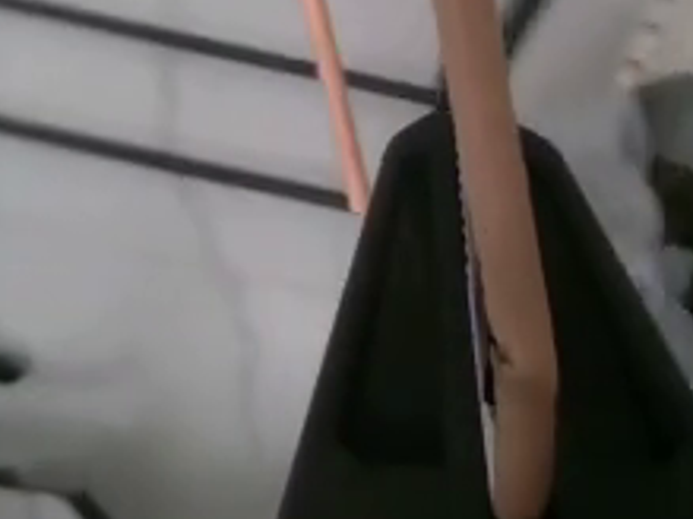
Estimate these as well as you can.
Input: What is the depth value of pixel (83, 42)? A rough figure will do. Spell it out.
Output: one hundred seventeen centimetres
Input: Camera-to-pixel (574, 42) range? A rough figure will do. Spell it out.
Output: one hundred twenty-one centimetres
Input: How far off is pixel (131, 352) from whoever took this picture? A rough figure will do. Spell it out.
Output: one hundred eleven centimetres
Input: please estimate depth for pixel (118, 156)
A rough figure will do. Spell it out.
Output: one hundred fifteen centimetres
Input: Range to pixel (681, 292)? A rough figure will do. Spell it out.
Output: one hundred nine centimetres
